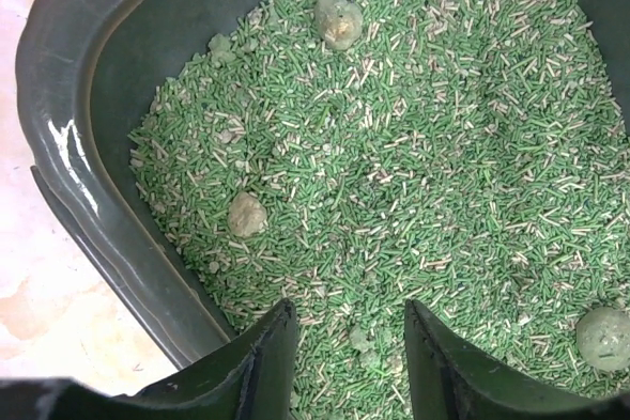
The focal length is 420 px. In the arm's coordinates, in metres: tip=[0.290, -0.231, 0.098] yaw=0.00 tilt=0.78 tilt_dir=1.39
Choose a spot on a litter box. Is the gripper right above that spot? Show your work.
Litter box: at (93, 58)
Where the gripper would land: (330, 283)
Error right in the picture ≈ -0.069 m
Error up in the picture ≈ 0.073 m
Picture right, in the arm's axes = (cos(yaw), sin(yaw)) = (cos(0.00), sin(0.00)) = (1.000, 0.000)
Picture up, in the arm's axes = (-sin(yaw), cos(yaw)) = (0.000, 1.000)
Move = error right × picture right + error up × picture up = -0.069 × (1.000, 0.000) + 0.073 × (0.000, 1.000) = (-0.069, 0.073) m
New position = tip + move = (0.290, -0.231) + (-0.069, 0.073) = (0.221, -0.158) m
Length of the move = √((-0.069)² + 0.073²) = 0.100 m
Lined up (within 0.02 m)? 0.100 ≥ 0.02, so no
